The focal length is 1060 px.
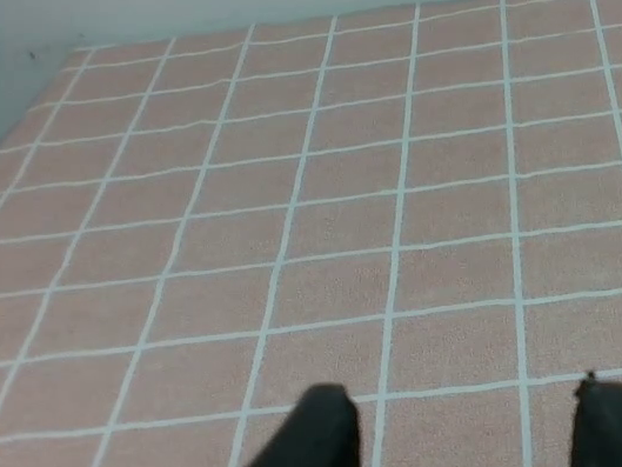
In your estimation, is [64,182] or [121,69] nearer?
[64,182]

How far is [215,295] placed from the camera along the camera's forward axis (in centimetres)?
43.1

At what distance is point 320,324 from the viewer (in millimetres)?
400

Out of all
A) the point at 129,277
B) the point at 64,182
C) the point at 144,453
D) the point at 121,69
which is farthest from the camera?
the point at 121,69

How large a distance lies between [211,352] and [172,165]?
14.5 centimetres

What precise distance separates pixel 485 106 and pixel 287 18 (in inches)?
6.99

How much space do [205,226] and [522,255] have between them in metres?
0.145

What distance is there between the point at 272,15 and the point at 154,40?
7.2 centimetres

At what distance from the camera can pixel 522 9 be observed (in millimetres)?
570

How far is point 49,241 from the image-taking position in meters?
0.493

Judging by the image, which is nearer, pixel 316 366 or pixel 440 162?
pixel 316 366

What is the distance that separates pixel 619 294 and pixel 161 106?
29.3cm

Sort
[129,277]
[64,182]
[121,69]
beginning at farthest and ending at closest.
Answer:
[121,69] > [64,182] > [129,277]

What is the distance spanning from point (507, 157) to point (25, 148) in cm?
25.8

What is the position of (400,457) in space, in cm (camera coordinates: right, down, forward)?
(2.8, 7.1, 33.7)

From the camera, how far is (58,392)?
1.334 feet

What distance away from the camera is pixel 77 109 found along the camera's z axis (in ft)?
1.955

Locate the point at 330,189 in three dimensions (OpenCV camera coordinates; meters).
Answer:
(0.009, -0.019, 0.472)

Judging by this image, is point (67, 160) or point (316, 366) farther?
point (67, 160)

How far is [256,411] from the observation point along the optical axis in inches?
14.63

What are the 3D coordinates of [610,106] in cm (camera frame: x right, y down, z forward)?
(13.6, -5.8, 47.0)

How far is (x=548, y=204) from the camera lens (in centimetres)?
42.4

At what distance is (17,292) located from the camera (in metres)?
0.466
